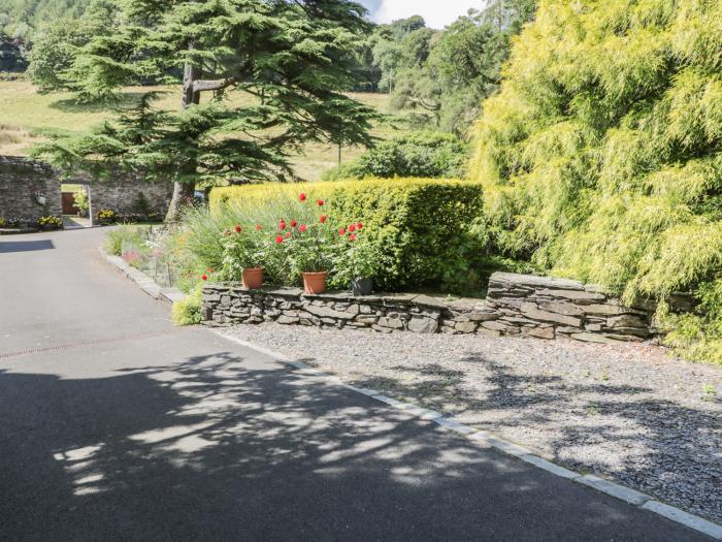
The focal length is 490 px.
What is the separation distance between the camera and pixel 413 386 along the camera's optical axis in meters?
5.16

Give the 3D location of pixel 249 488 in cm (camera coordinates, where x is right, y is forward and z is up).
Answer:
(-75, 329, -146)

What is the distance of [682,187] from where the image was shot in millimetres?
6160

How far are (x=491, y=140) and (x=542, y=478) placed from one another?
6886 millimetres

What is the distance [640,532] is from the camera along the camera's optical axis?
2773 millimetres

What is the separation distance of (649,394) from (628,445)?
4.17 ft

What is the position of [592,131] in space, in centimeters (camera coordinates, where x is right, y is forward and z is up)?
(351, 746, 211)

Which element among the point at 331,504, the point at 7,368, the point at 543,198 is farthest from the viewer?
the point at 543,198

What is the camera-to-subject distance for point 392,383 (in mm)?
5277

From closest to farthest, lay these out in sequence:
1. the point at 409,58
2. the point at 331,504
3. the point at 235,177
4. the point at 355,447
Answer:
the point at 331,504 < the point at 355,447 < the point at 235,177 < the point at 409,58

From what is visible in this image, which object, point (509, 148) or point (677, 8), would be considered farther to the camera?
point (509, 148)

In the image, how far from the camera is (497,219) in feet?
27.9

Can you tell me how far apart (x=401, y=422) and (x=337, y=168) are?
53.0 ft

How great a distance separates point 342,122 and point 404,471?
16.7 metres

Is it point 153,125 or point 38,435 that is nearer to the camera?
point 38,435

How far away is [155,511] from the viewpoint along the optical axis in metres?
3.06

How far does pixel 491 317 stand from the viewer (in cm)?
702

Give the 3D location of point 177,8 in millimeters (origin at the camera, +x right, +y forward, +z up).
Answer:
(-6221, 16734, 8902)

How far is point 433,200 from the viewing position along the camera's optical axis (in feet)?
25.3

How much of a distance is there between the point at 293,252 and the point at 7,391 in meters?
4.27

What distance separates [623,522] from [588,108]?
20.7 feet

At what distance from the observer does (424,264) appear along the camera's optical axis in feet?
25.8
